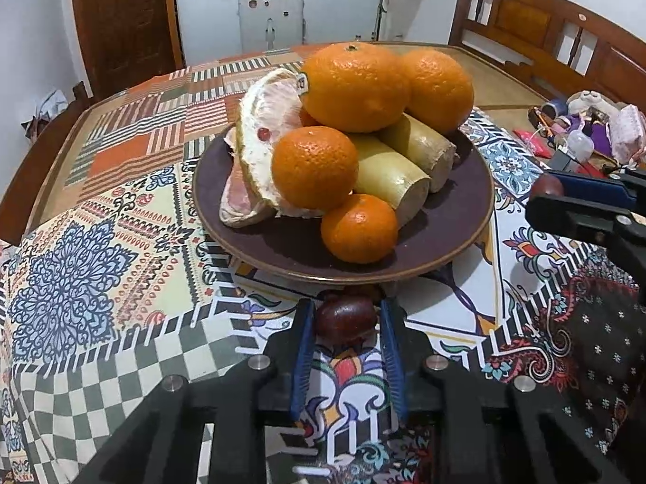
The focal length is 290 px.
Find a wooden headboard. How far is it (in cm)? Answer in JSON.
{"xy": [527, 20], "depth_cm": 88.3}
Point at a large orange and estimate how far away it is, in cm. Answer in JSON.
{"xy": [355, 88], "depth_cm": 13.1}
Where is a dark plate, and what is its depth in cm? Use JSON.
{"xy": [287, 247], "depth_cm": 14.3}
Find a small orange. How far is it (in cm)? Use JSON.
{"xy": [361, 230], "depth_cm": 11.9}
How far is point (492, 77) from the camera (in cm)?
103.2
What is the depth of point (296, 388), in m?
0.074
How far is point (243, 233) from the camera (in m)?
0.143
